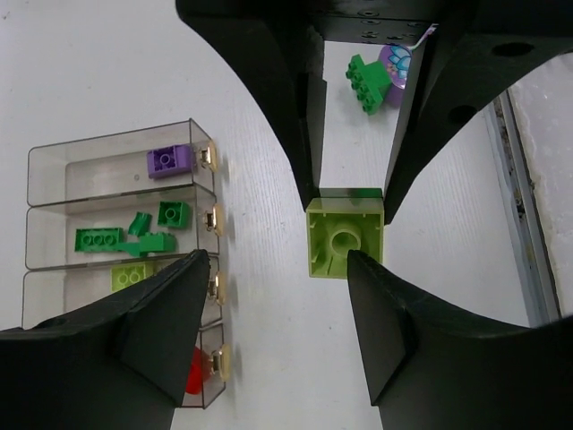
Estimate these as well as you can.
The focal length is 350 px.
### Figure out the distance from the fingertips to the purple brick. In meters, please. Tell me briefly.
Straight-line range from the fingertips to the purple brick: 0.347m.

